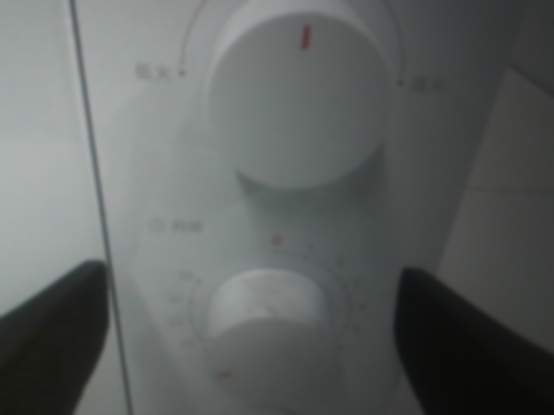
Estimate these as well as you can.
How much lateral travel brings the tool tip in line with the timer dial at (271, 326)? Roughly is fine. right 3 millimeters
